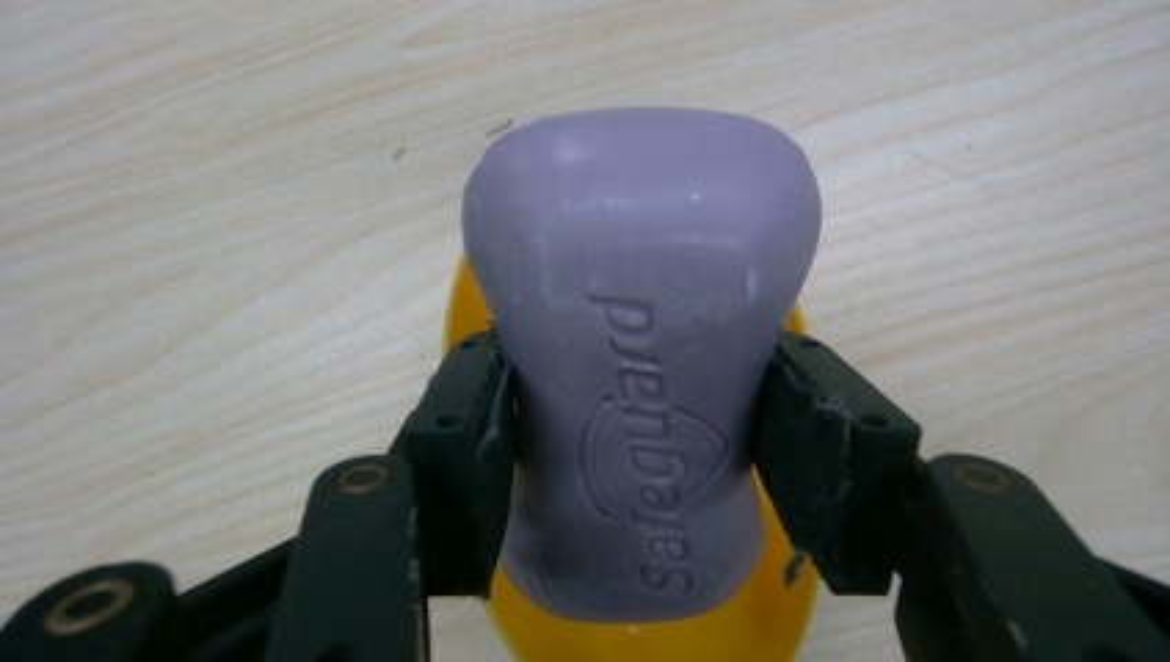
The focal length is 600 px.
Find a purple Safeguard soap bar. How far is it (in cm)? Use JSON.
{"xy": [644, 211], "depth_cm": 7.5}
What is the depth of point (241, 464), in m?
0.182
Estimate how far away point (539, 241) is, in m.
0.077
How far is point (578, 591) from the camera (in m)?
0.093
